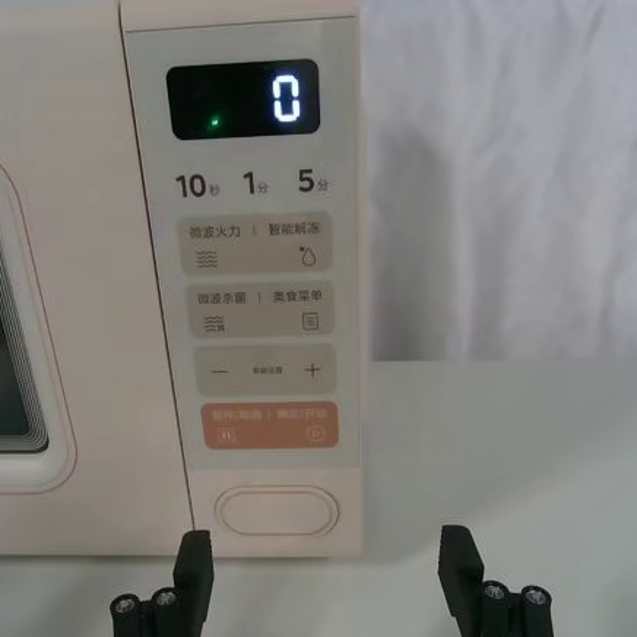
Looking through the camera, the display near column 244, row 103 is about 7.9 in away.
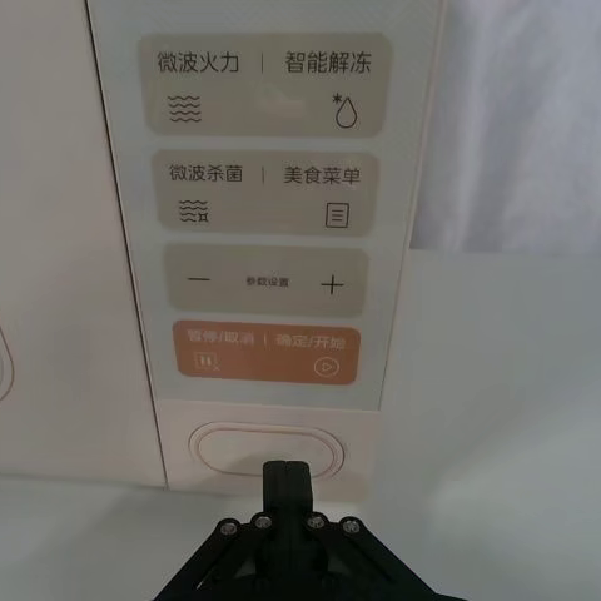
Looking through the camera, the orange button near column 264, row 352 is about 6.2 in away.
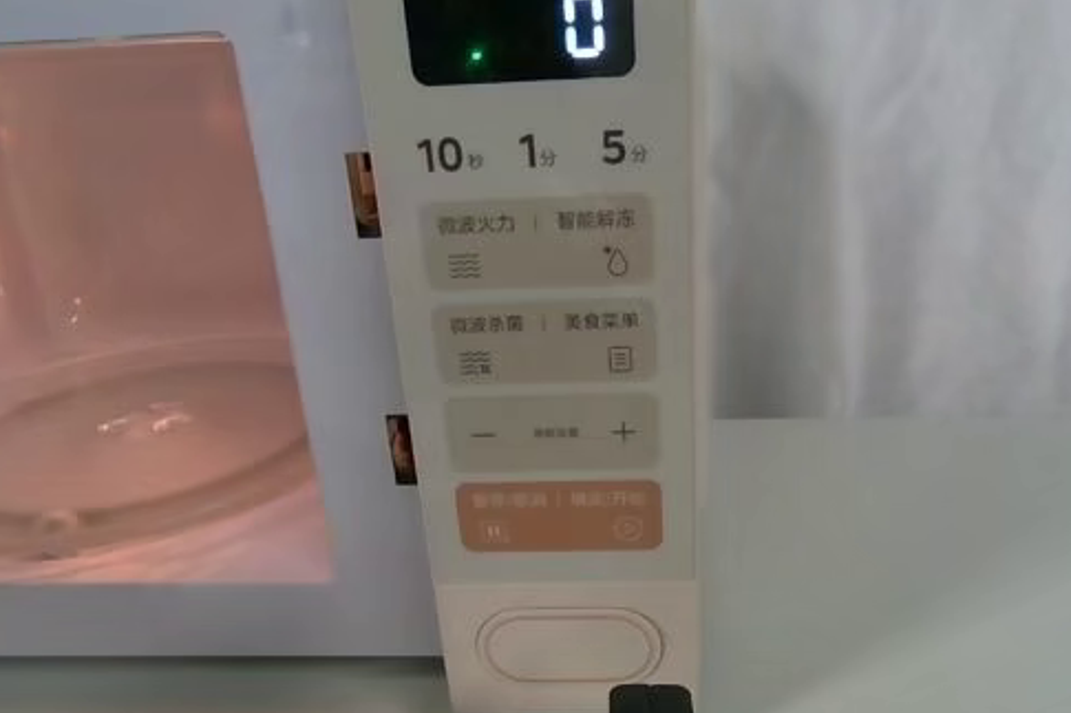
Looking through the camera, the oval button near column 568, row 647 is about 10.6 in away.
